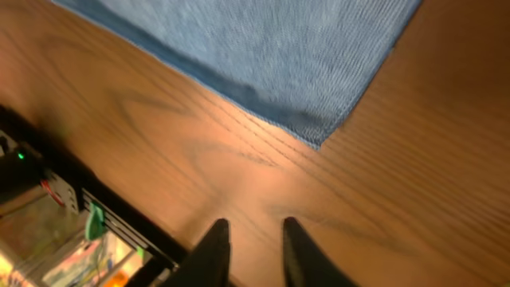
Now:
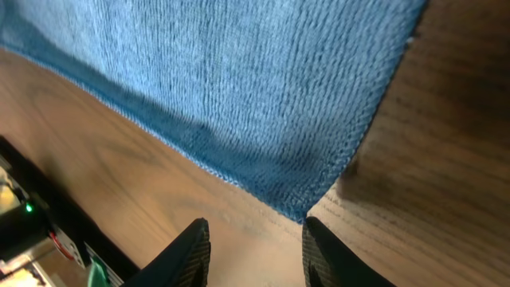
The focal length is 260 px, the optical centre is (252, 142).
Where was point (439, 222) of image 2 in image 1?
[391, 149]
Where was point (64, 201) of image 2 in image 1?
[56, 152]
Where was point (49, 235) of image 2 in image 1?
[41, 183]
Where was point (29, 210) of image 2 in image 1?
[21, 157]
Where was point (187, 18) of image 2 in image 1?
[256, 13]
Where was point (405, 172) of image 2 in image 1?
[378, 121]
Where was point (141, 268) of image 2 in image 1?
[142, 211]
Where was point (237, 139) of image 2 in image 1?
[275, 97]
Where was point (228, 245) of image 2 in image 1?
[243, 178]
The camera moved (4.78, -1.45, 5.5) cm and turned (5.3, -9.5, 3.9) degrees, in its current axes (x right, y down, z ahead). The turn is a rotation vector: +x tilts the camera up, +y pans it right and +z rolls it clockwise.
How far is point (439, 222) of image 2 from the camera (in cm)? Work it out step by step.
Match in image 1: (391, 149)
Lens distortion: small
Without the rotation = (391, 149) rotated by (-5.3, 9.5, -3.9) degrees = (454, 163)
Parallax in y = 163 - 222 = -59 px
Pixels from centre = 163 - 142 = 21 px
Depth = (focal length * move down - pixels from centre * move ahead) / parallax = (260 * (-1.45) - 21 * 5.5) / (-59) = (-377 - 115.5) / (-59) = -492.5 / (-59) = 8.3 cm
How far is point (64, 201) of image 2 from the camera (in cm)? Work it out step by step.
Match in image 1: (56, 152)
Lens distortion: small
Without the rotation = (56, 152) rotated by (-5.3, 9.5, -3.9) degrees = (117, 185)
Parallax in x = 117 - 64 = 53 px
Pixels from centre = 117 - 252 = -135 px
Depth = (focal length * move right - pixels from centre * move ahead) / parallax = (260 * 4.78 - (-135) * 5.5) / 53 = (1242.8 - (-742.5)) / 53 = 1985.3 / 53 = 37.5 cm
